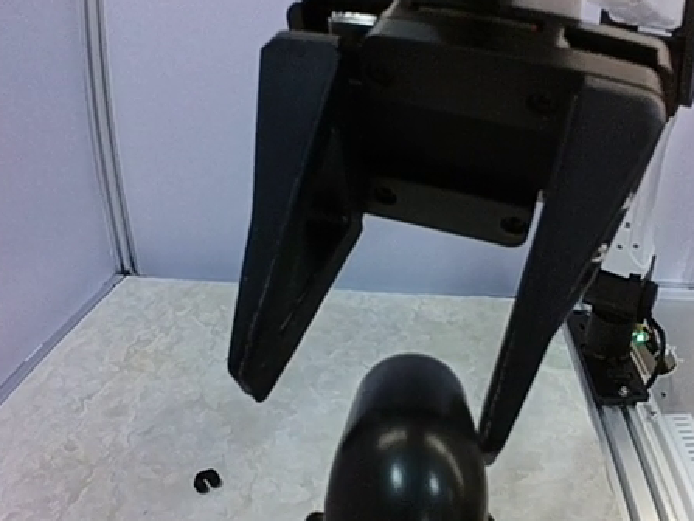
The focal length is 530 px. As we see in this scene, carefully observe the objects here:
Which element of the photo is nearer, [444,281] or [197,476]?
[197,476]

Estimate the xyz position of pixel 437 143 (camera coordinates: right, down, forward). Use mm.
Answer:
(24, -32, 140)

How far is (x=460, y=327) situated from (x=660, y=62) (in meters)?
0.616

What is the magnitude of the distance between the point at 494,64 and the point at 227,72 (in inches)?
28.48

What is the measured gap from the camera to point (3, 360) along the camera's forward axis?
0.616 m

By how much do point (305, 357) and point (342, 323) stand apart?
0.297 feet

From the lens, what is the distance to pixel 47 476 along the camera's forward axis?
0.460 m

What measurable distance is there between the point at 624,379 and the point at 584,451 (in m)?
0.131

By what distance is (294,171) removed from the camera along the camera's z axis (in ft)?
0.353

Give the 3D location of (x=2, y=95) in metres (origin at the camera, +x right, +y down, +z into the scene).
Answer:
(-0.463, -0.217, 0.582)

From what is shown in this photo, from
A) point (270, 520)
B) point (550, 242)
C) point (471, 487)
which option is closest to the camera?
point (471, 487)

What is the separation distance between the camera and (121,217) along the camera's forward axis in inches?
34.73

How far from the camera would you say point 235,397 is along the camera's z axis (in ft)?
1.912

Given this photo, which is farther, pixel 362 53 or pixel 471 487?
pixel 362 53

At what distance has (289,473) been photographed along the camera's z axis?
47.9 cm

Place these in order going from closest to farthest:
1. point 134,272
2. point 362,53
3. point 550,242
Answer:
point 550,242
point 362,53
point 134,272

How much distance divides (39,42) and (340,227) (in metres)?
0.730

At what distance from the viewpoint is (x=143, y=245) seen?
3.000 feet

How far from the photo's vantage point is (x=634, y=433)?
491 millimetres

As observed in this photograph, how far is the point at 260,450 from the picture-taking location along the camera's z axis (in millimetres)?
507

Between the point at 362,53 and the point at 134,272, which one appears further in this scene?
the point at 134,272

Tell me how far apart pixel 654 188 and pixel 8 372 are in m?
0.830

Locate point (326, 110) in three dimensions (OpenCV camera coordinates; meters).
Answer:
(-0.005, -0.033, 0.112)
